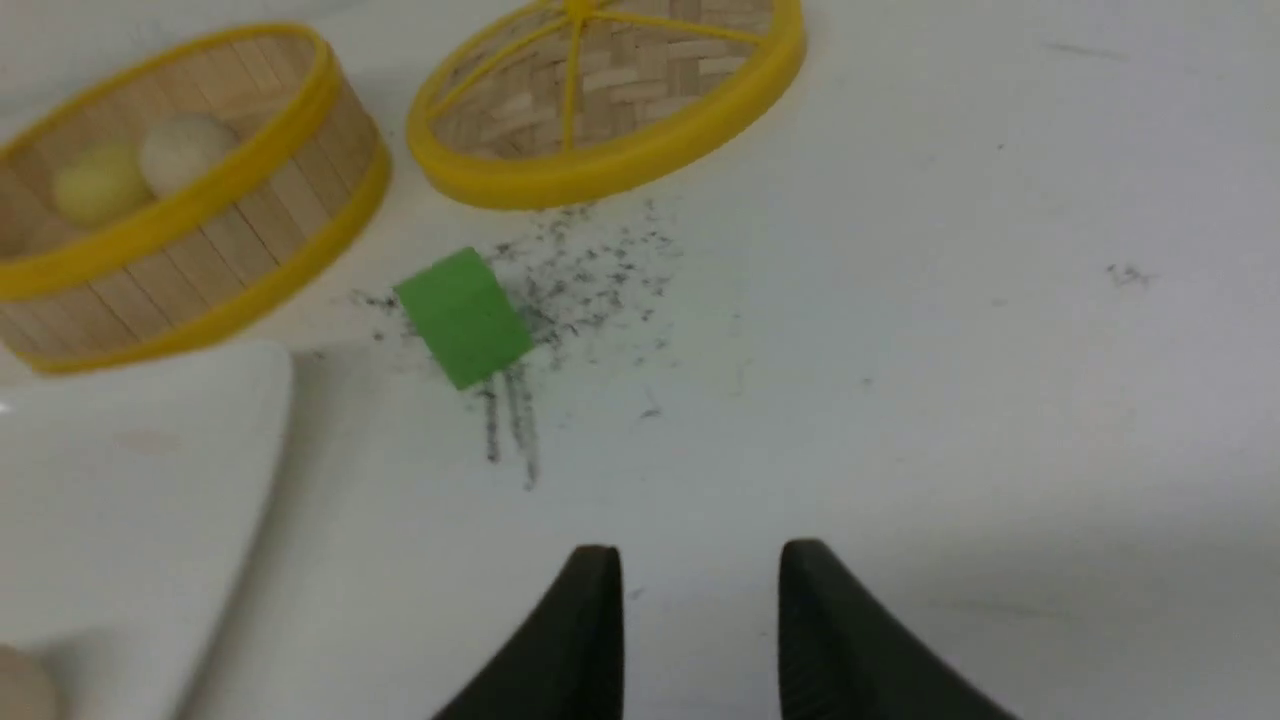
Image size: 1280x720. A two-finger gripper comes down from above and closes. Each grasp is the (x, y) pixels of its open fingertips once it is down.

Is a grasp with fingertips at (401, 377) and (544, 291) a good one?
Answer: Yes

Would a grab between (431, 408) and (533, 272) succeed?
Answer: Yes

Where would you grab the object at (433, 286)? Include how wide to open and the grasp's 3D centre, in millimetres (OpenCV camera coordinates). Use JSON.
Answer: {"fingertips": [[409, 370], [536, 299]], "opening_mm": 58, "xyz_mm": [-75, -17, 364]}

